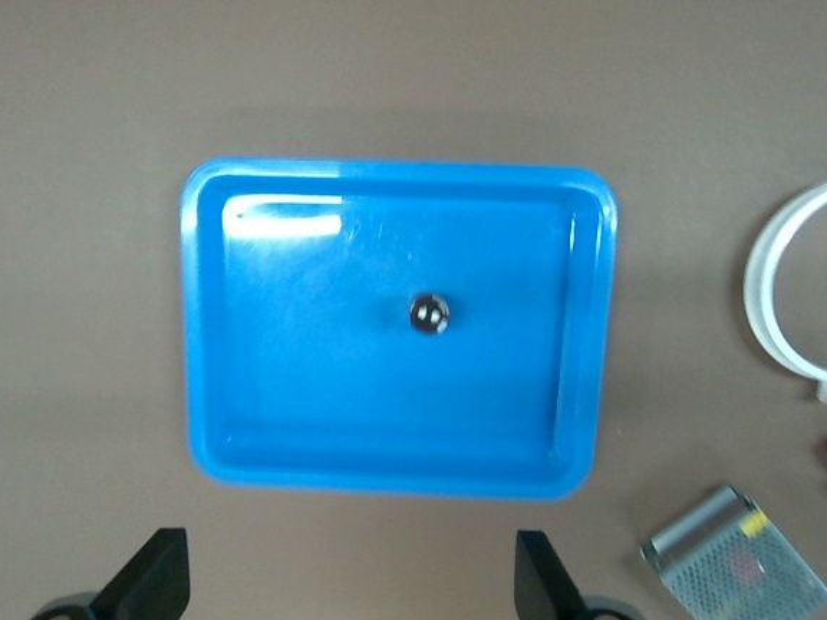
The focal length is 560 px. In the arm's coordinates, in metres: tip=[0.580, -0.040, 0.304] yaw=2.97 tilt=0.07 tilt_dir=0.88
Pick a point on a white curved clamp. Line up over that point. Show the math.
White curved clamp: at (770, 247)
Going straight down, the gripper lands at: (386, 370)
Offset right in the picture ≈ 0.300 m
Offset up in the picture ≈ 0.097 m
Picture right, in the arm's axes = (cos(yaw), sin(yaw)) = (cos(2.97), sin(2.97)) = (-0.985, 0.171)
Picture up, in the arm's axes = (-sin(yaw), cos(yaw)) = (-0.171, -0.985)
Move = offset right · picture right + offset up · picture up = 0.300 · (-0.985, 0.171) + 0.097 · (-0.171, -0.985) = (-0.312, -0.044) m
Goal = tip + move = (0.580, -0.040) + (-0.312, -0.044) = (0.268, -0.084) m
Length of the move = √((-0.312)² + (-0.044)²) = 0.315 m
Lined up already (within 0.02 m)? 0.315 ≥ 0.02, so no
